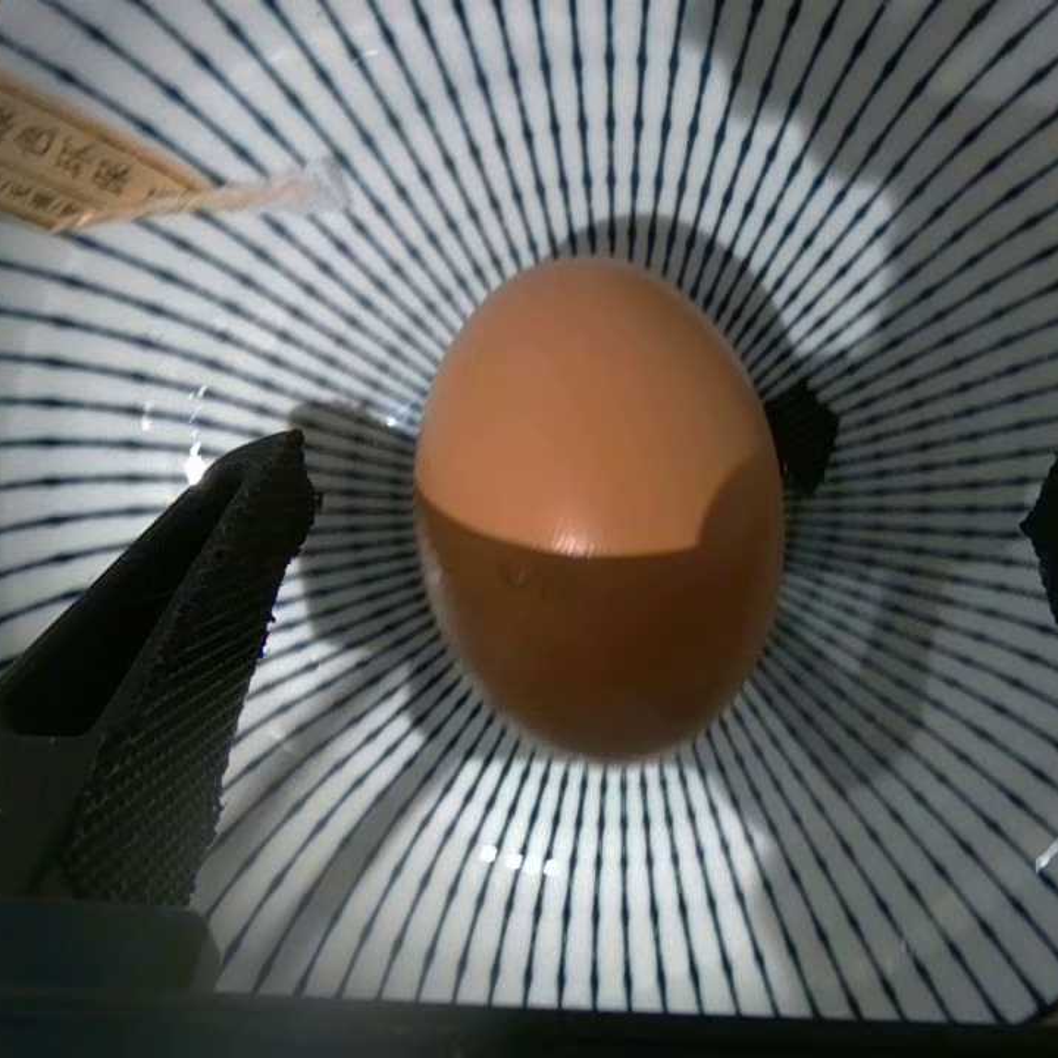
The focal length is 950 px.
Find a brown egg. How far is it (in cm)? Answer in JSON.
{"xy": [600, 509], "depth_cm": 9.3}
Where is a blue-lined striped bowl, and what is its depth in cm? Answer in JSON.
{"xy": [1011, 218], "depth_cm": 11.8}
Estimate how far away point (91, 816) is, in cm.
7.3
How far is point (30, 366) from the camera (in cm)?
11.5
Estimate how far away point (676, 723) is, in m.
0.106
